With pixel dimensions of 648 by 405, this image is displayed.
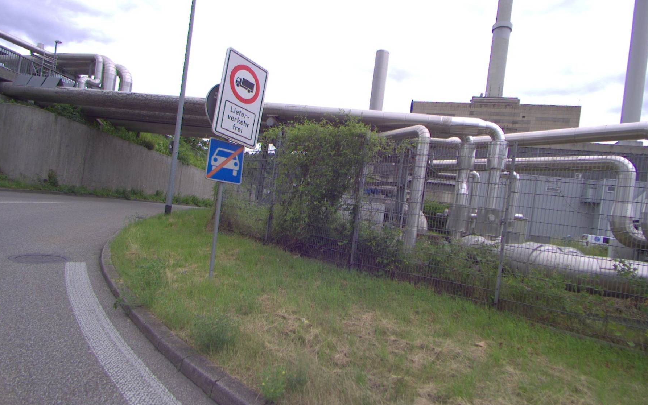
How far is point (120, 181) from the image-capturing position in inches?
1018

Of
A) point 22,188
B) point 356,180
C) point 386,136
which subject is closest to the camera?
point 386,136

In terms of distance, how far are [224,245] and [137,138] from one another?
24561mm

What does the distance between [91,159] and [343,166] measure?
22.5 meters

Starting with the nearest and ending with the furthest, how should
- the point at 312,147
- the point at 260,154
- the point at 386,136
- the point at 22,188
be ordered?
the point at 386,136 < the point at 312,147 < the point at 260,154 < the point at 22,188

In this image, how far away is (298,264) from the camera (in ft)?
21.5

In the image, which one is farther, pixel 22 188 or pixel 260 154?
pixel 22 188

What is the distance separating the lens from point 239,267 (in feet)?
21.5

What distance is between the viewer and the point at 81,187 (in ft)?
74.4

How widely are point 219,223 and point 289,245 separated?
11.1ft

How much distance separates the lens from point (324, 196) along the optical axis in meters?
7.14

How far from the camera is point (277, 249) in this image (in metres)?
7.66

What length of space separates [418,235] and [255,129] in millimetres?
11991

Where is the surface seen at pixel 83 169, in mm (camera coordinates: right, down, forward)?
(-15049, -1969, 22940)

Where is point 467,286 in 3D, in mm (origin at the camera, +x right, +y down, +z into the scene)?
(2330, 1306, 5680)

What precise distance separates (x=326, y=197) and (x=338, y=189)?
371 millimetres

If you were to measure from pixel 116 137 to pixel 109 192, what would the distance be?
156 inches

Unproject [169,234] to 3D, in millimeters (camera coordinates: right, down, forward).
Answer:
(-4270, 863, 10010)

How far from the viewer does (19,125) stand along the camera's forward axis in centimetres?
1971

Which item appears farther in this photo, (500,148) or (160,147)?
(160,147)

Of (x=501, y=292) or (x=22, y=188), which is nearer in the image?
(x=501, y=292)

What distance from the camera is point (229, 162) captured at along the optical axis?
18.4 ft

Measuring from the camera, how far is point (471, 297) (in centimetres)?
574
